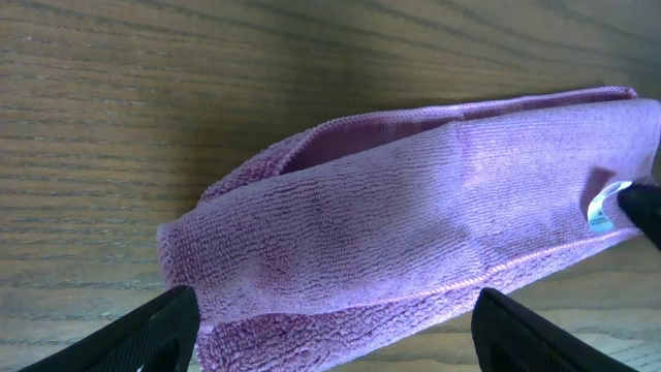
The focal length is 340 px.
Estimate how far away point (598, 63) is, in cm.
24.7
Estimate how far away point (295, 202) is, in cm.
12.5
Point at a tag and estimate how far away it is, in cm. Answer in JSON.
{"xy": [602, 225], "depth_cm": 20.8}
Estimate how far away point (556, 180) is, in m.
0.199
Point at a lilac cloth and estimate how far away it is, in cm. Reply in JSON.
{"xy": [407, 207], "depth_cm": 14.3}
